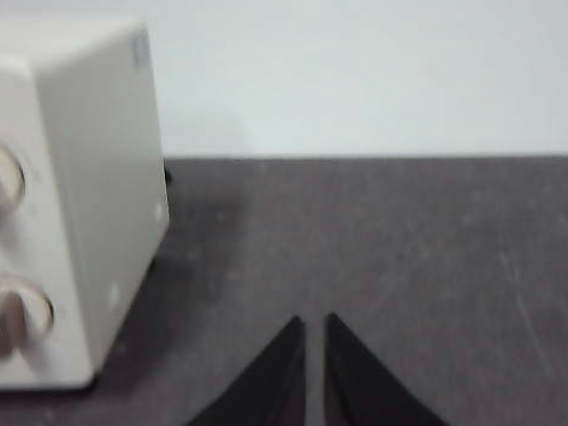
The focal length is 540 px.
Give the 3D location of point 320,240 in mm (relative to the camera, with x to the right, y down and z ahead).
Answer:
(36, 26, 525)

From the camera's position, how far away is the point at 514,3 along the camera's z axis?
651 millimetres

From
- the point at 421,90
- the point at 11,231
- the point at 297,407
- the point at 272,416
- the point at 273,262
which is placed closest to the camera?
the point at 272,416

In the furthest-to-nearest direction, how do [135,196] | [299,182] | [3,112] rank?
[299,182] → [135,196] → [3,112]

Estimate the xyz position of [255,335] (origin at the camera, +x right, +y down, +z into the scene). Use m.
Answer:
(-0.020, 0.088, 0.392)

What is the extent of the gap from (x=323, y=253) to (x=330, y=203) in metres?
0.11

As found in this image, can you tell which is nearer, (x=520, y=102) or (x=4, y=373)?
(x=4, y=373)

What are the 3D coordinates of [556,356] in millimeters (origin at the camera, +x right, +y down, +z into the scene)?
(187, 99, 368)

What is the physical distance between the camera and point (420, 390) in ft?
1.12

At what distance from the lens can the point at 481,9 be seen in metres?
0.66

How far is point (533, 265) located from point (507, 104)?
1.007 feet

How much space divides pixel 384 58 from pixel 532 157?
26.1 cm

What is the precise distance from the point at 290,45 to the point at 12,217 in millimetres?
490

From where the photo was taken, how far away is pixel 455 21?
26.09 inches

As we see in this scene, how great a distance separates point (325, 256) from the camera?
49.5cm

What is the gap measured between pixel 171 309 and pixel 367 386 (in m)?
0.35

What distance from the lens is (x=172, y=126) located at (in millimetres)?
730

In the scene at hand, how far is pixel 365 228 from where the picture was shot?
55.0 centimetres

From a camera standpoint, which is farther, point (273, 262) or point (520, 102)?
point (520, 102)

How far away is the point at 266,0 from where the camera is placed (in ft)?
2.15

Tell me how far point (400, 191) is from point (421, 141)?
135 millimetres

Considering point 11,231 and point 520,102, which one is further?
point 520,102

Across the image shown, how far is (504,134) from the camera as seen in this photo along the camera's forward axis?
0.73m
